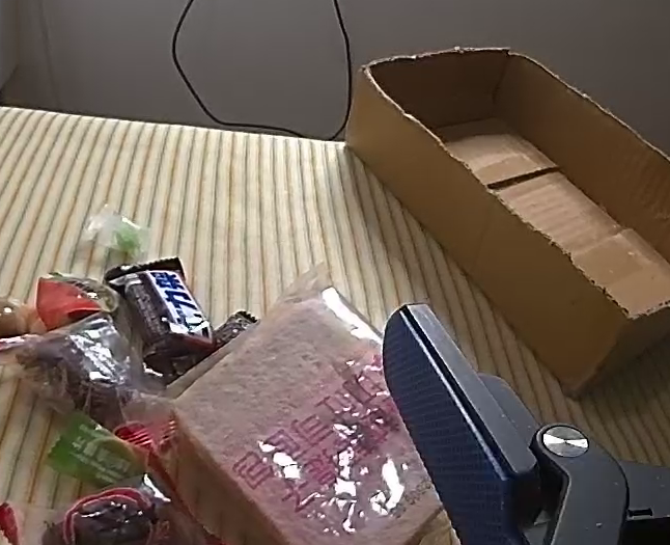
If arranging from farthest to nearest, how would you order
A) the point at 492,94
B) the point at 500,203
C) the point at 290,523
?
the point at 492,94 → the point at 500,203 → the point at 290,523

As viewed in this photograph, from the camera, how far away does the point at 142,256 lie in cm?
33.4

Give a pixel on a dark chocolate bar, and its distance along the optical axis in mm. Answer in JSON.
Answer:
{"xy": [171, 303], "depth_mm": 287}

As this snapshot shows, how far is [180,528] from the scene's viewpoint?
0.208 meters

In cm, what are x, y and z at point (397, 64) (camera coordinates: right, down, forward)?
(4.8, -14.5, 44.0)

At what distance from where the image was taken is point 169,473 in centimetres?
22.7

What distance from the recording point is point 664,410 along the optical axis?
32.8 centimetres

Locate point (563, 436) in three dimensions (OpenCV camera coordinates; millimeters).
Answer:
(33, 24, 85)

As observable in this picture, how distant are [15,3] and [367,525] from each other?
0.686m

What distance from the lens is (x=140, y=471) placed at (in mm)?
230

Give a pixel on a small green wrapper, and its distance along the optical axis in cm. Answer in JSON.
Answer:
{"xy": [119, 233], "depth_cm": 32.4}

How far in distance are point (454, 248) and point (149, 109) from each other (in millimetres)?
504

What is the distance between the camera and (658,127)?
0.875 meters

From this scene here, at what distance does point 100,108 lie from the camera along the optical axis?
2.408 feet

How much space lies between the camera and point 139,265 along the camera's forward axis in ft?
1.081

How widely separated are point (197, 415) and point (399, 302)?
5.99 inches

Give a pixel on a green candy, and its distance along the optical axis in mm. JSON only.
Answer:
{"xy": [93, 454], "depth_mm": 224}

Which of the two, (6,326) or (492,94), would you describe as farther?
(492,94)

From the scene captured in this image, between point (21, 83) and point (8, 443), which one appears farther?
point (21, 83)

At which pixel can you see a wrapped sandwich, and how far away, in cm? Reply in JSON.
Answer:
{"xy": [306, 438], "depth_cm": 22.9}

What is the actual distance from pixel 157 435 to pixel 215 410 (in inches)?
1.14
